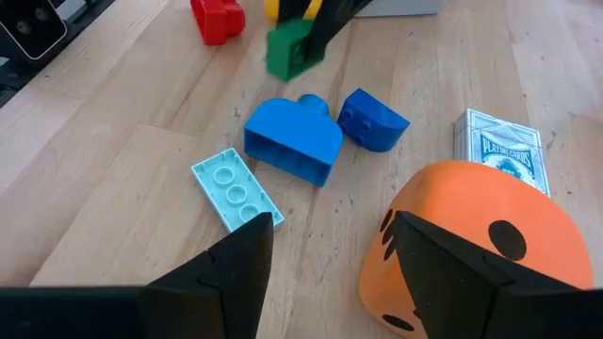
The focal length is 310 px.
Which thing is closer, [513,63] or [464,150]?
[464,150]

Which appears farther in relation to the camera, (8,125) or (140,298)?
(8,125)

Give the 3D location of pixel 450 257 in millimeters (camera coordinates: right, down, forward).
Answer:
(34, 20, 70)

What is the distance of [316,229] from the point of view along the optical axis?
0.670 feet

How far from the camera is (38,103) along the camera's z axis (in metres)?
0.219

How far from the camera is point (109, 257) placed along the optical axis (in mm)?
175

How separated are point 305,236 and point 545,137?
25.6cm

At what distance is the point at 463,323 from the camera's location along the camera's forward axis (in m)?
0.066

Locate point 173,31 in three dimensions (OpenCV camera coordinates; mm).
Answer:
(-119, -129, 279)

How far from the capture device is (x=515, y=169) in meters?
0.233

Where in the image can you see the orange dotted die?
[471, 236]

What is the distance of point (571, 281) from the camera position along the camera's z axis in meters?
0.125

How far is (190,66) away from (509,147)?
0.898 ft

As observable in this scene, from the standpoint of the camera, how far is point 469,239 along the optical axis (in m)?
0.128

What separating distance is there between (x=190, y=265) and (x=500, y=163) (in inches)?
9.71

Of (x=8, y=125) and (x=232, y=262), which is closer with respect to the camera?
(x=232, y=262)

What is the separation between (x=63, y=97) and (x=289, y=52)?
173 millimetres

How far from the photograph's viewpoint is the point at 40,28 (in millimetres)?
224
